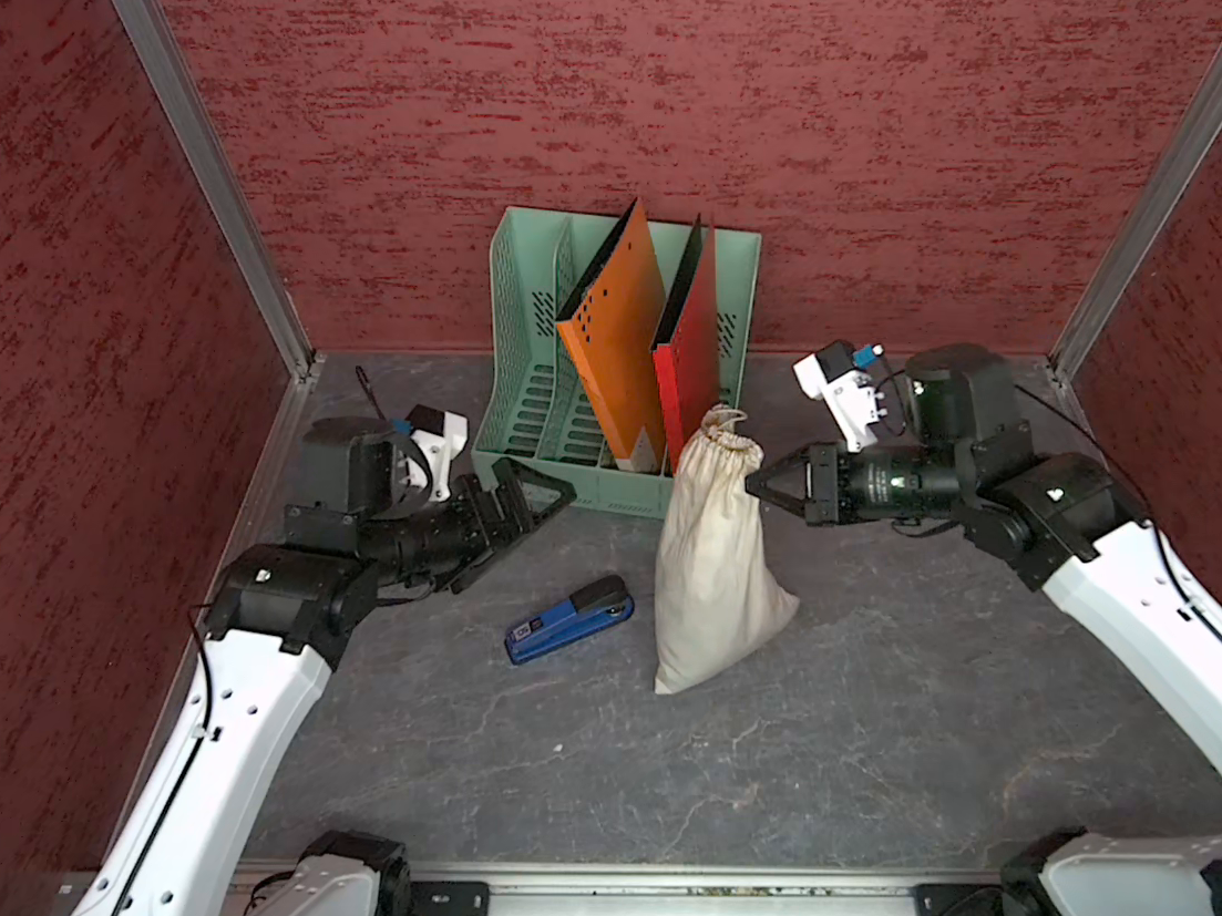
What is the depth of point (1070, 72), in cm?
92.1
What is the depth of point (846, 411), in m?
0.638
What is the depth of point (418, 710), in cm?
88.7
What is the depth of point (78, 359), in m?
0.788
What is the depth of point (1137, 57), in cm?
91.4
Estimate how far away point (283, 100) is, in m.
0.954
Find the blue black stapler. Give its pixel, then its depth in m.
(604, 603), 0.948 m
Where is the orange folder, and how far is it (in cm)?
(616, 318), 93.3 cm
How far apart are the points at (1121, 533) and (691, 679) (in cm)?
47.3
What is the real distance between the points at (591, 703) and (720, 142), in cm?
68.4
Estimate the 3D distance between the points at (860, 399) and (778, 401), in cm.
54.9
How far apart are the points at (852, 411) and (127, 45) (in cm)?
85.9
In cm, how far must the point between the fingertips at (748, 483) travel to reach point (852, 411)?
11.2
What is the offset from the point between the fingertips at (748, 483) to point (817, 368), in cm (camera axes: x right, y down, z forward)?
5.0, -9.6, -4.4
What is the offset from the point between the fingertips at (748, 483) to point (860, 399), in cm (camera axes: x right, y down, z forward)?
8.3, -7.1, -5.4
